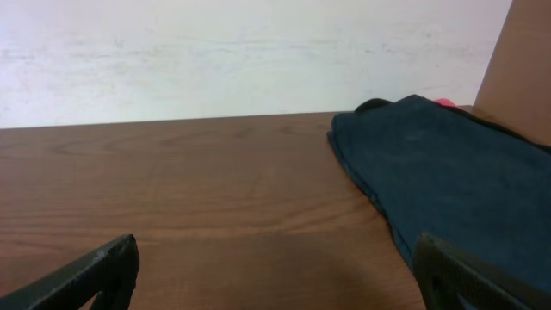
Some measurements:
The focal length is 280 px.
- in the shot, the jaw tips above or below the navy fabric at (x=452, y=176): Below
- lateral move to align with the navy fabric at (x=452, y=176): Right: 23.8cm
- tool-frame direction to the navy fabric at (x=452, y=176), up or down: Down
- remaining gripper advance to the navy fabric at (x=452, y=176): 25.4cm
